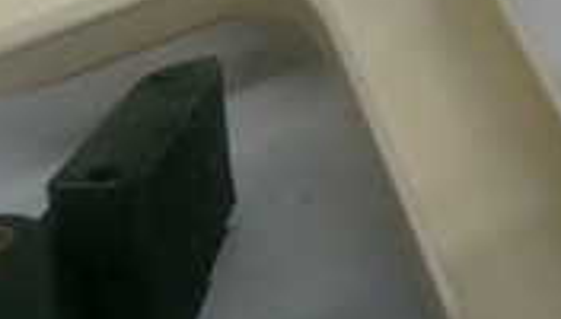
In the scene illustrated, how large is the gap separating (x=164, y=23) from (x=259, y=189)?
0.03 meters

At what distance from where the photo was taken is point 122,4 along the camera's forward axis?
98mm

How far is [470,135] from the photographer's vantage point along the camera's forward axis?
0.353ft

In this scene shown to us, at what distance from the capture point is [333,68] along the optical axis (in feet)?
0.36

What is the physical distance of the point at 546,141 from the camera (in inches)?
4.16

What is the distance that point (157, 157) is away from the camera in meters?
0.07

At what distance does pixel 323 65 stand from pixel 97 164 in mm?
51

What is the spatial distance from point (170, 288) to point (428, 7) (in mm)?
66

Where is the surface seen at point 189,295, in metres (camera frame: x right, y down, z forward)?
(-0.010, 0.015, 0.079)

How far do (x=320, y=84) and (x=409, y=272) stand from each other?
33mm

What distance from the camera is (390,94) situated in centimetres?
11.1

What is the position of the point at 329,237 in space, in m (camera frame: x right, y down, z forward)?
(0.008, 0.012, 0.106)

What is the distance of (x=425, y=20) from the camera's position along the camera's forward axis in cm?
11.3

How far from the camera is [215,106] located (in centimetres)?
9.1

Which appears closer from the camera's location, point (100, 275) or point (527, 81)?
point (100, 275)

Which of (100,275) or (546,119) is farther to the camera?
(546,119)

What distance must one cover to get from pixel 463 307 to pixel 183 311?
45mm

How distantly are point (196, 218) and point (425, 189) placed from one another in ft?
0.13

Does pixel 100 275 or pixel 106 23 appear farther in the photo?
pixel 106 23

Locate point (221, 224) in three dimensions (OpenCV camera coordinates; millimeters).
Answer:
(-7, 8, 92)

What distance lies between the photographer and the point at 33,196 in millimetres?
114
